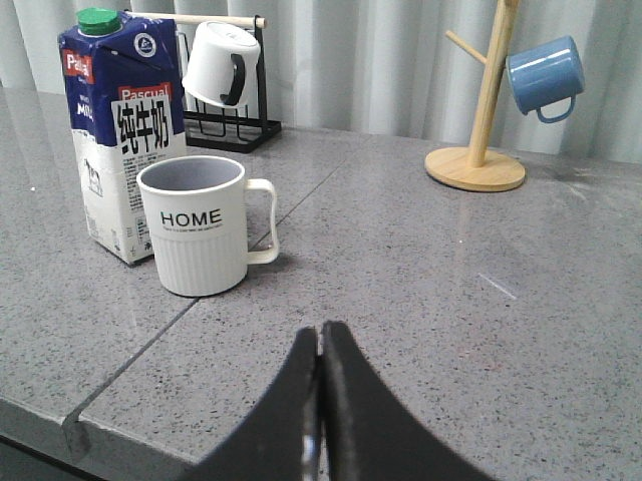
Prompt: What's the depth of the surface at (411, 319) in this frame? Answer in a sentence.
Response: In this image, the depth of the surface at (411, 319) is roughly 0.385 m.

Prompt: Which is closest to the camera between the surface at (195, 259) and the surface at (375, 55)? Answer in a sentence.
Response: Depth-wise, of the surface at (195, 259) and the surface at (375, 55), the nearer is the surface at (195, 259).

Prompt: The surface at (49, 295) from the surface at (124, 117), distance? Answer in a sentence.
Response: The surface at (49, 295) and the surface at (124, 117) are 0.159 m apart.

